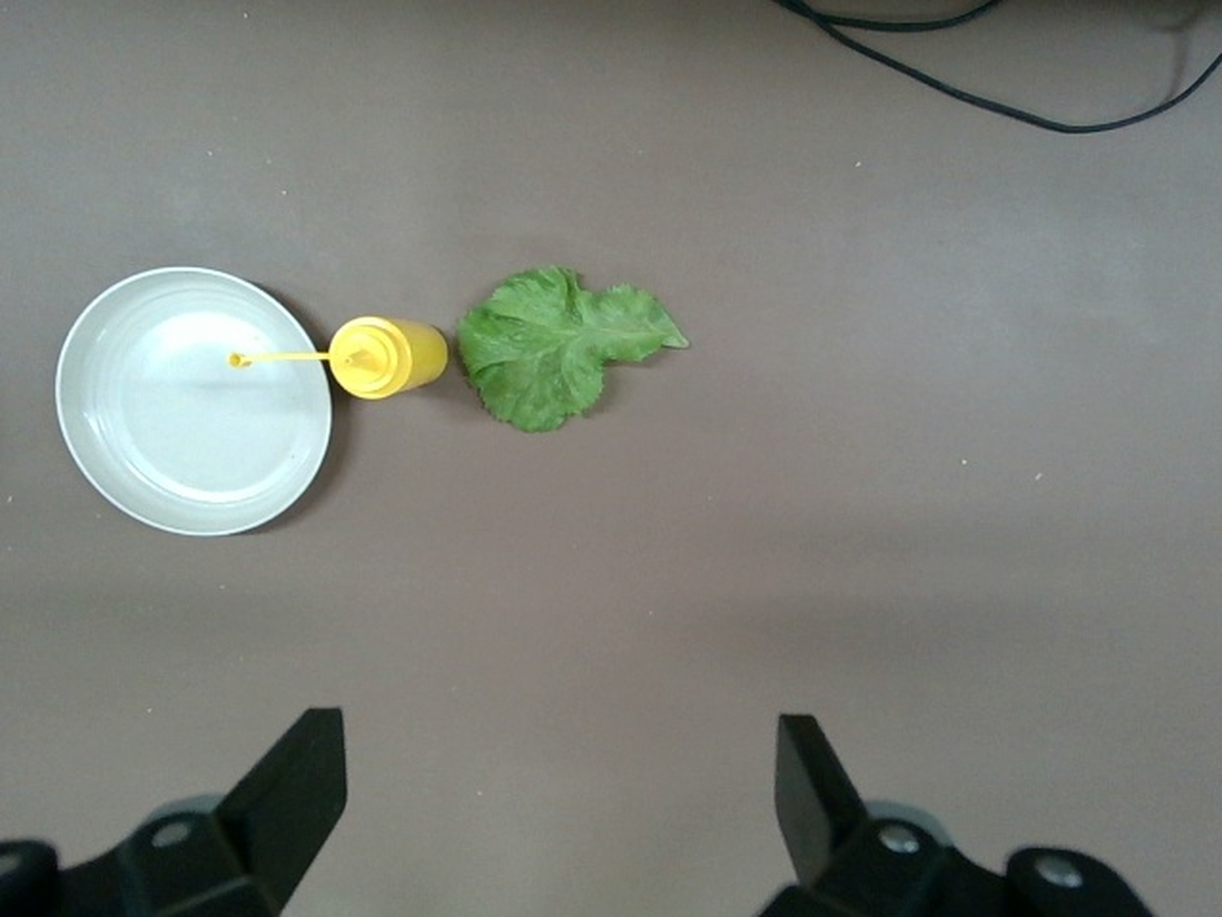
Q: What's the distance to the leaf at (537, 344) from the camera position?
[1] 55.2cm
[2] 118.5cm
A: 1
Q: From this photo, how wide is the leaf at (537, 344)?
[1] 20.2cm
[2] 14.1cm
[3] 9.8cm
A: 2
